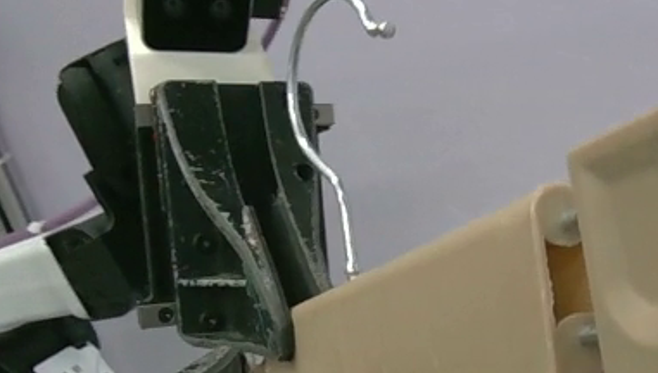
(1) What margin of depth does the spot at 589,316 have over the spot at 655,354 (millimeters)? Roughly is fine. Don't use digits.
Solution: Twenty-two millimetres.
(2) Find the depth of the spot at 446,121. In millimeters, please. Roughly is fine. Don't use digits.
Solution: Seven hundred forty millimetres.
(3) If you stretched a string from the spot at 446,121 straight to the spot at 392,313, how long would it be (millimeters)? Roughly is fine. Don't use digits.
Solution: Five hundred ninety-eight millimetres.
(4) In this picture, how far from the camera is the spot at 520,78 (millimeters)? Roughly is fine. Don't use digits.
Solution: Seven hundred seventeen millimetres.
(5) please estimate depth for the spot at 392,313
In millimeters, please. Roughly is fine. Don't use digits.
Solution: One hundred fifty-seven millimetres.
